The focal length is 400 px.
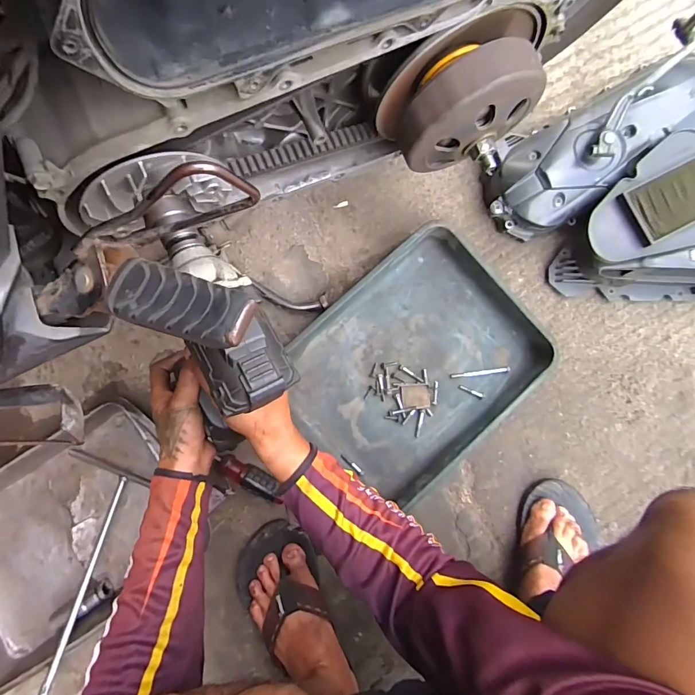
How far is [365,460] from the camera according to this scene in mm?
570

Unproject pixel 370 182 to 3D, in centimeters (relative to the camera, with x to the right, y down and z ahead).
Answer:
(3.4, -25.0, 60.5)

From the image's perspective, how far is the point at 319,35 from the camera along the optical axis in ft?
0.729

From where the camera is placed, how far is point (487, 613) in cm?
29.6

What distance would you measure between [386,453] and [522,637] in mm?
309

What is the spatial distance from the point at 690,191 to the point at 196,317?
64.8cm

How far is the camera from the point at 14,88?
234 mm

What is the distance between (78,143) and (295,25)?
14.8cm

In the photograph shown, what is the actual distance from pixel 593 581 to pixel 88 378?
0.633 metres

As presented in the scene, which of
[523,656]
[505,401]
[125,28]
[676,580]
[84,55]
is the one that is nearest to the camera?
[84,55]

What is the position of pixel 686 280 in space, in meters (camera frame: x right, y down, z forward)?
(0.500, -0.099, 0.588)

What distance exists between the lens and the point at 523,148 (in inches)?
22.32

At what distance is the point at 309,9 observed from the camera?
221 mm

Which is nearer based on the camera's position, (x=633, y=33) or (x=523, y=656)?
(x=523, y=656)

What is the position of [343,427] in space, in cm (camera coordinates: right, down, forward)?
(-0.6, 11.5, 57.1)

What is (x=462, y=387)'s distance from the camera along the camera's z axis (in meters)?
0.583

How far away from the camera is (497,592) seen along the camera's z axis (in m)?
0.323

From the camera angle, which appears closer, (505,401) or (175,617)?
(175,617)

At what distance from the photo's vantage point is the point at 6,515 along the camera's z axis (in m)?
0.553

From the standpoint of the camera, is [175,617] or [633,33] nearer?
[175,617]

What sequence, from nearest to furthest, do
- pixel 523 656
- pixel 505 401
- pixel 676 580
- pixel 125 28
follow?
pixel 125 28 → pixel 676 580 → pixel 523 656 → pixel 505 401

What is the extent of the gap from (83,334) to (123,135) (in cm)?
12.3

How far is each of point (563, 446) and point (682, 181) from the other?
39.0cm
